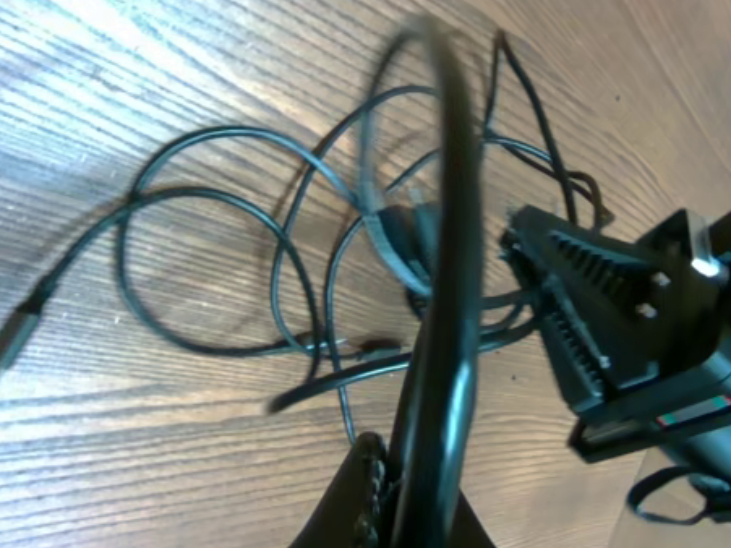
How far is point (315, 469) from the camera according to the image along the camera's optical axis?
0.367 m

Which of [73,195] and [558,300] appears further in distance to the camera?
[73,195]

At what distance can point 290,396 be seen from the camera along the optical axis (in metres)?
0.323

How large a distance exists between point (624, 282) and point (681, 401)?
0.176 feet

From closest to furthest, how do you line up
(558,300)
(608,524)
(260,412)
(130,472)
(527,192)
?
(558,300) < (130,472) < (260,412) < (527,192) < (608,524)

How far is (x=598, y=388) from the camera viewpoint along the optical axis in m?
0.201

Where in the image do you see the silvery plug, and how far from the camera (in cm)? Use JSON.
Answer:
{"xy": [10, 341], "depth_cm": 23.5}

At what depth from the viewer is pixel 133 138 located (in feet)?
0.786

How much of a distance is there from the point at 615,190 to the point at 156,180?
0.428 m

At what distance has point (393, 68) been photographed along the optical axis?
1.016 feet

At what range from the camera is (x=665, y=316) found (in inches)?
7.50

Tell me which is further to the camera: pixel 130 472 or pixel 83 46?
pixel 130 472

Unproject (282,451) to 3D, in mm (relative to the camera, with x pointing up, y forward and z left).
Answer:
(-115, 345, 53)

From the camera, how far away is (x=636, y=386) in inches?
7.36

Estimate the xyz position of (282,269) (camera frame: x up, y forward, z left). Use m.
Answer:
(0.002, 0.305, 0.047)

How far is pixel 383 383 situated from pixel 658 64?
40.3 centimetres

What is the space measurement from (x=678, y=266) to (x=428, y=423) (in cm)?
18.7

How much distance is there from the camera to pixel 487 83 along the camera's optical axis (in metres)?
0.359
